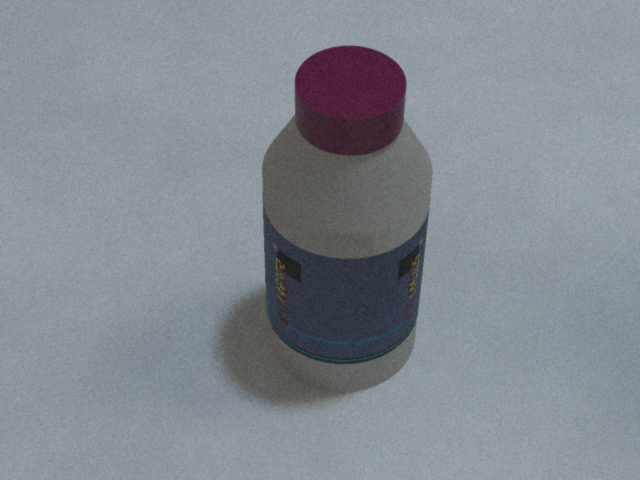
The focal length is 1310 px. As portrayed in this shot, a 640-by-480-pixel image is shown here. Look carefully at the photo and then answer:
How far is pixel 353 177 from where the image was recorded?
35.4 cm

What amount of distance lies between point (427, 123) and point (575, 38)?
81mm

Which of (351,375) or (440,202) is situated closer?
(351,375)

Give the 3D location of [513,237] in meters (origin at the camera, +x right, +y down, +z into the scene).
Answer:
(0.068, -0.001, 0.460)

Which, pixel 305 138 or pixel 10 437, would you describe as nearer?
pixel 305 138

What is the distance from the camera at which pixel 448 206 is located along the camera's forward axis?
47.0cm

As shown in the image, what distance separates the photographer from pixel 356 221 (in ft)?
1.176

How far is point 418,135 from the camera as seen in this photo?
0.494 meters

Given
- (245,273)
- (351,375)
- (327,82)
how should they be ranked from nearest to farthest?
(327,82) < (351,375) < (245,273)

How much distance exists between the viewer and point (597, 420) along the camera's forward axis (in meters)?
0.410

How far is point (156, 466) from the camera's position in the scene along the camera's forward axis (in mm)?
397

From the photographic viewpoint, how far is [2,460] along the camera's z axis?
39.8 cm

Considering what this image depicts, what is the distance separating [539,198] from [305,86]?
0.497 feet

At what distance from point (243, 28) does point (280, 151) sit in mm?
181

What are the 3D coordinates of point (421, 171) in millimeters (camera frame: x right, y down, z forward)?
(28, -19, 368)

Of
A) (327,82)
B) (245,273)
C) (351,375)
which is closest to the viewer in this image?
(327,82)

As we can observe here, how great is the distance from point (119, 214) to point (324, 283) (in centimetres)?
11.7

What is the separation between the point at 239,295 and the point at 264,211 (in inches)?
2.68

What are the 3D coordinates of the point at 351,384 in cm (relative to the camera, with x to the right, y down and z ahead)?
(1.0, 4.6, 41.3)

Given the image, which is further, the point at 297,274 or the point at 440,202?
the point at 440,202

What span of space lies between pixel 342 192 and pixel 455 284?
0.337 ft

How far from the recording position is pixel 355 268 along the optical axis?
1.216ft

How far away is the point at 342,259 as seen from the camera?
368 millimetres
